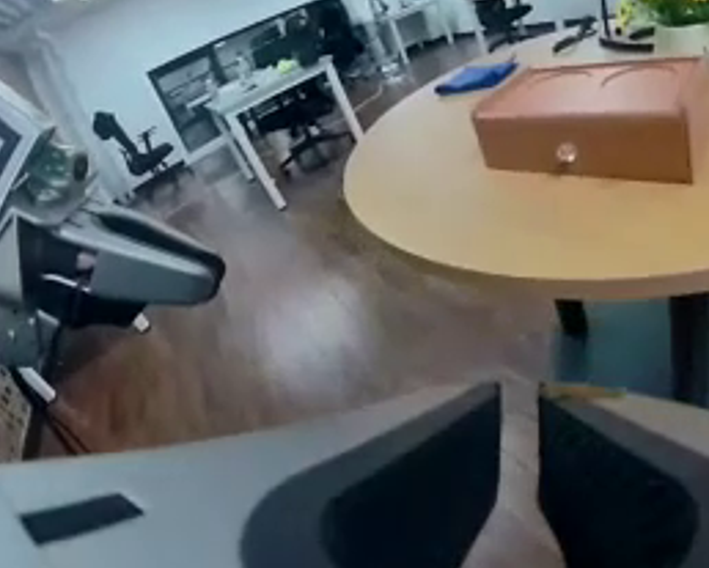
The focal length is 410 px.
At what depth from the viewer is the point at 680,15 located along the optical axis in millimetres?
340

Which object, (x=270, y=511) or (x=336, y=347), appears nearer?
(x=270, y=511)

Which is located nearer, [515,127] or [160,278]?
[160,278]

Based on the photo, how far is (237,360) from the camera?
6.023 ft

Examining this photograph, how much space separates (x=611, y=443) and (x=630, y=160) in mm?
331

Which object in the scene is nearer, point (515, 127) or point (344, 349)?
point (515, 127)

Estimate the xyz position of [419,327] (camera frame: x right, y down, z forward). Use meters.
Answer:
(0.209, 0.150, 1.418)

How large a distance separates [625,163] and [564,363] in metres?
0.78

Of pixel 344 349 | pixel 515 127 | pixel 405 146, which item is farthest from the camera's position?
pixel 344 349

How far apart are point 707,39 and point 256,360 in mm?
1764

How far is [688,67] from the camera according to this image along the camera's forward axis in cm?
27.3

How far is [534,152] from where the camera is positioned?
0.39 meters

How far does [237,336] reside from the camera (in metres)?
1.98

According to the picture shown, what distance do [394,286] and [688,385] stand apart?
114.1 cm

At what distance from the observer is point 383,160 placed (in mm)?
633

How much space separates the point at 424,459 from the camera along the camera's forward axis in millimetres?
84

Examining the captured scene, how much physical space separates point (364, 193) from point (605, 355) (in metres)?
0.74

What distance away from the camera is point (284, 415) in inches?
57.85

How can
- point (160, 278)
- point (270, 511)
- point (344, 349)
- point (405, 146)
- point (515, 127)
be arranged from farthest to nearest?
point (344, 349)
point (405, 146)
point (515, 127)
point (160, 278)
point (270, 511)

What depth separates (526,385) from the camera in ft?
3.38

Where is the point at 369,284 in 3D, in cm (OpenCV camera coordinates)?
(6.0, 0.1, 175.8)

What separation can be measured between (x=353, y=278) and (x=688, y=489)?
1800 mm

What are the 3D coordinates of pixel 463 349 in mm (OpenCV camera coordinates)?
(314, 206, 1243)
